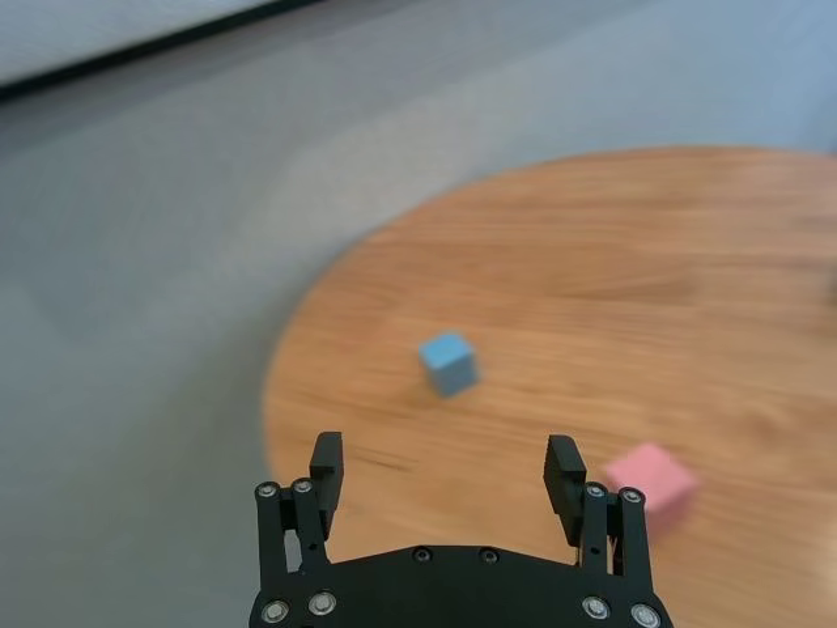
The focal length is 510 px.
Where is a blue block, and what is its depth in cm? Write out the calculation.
Location: (449, 360)
Edge pixels: (437, 336), (463, 389)
Apparent span = √((463 − 437)² + (389 − 336)²) = 59 px
Real span ≈ 4.2 cm
Depth = focal length × real span / apparent span = 510 × 4.2 / 59 = 36.3 cm
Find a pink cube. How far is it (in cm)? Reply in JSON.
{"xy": [649, 470], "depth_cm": 25.2}
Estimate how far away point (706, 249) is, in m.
0.43
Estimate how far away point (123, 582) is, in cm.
59.7
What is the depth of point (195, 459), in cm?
59.3
